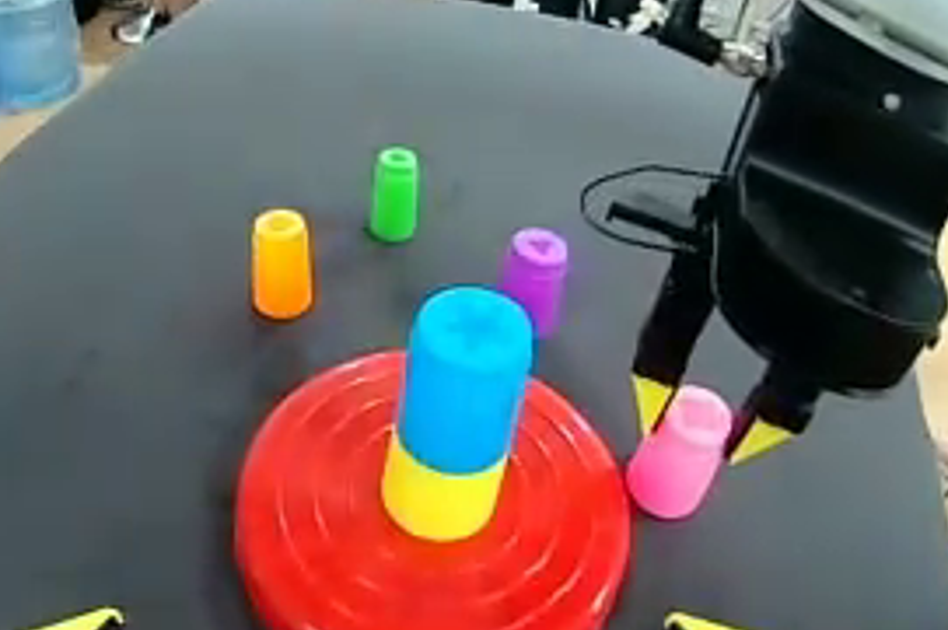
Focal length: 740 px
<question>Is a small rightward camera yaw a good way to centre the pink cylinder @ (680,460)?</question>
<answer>yes</answer>
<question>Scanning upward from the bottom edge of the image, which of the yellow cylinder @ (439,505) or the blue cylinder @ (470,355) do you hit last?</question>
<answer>the blue cylinder</answer>
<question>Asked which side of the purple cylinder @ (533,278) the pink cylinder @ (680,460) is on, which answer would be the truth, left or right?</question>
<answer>right</answer>
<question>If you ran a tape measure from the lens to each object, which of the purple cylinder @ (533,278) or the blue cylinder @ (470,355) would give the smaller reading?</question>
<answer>the blue cylinder</answer>
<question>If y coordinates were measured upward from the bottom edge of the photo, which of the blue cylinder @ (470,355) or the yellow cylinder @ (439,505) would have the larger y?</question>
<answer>the blue cylinder</answer>
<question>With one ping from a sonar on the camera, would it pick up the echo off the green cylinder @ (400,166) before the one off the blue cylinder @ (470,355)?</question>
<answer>no</answer>
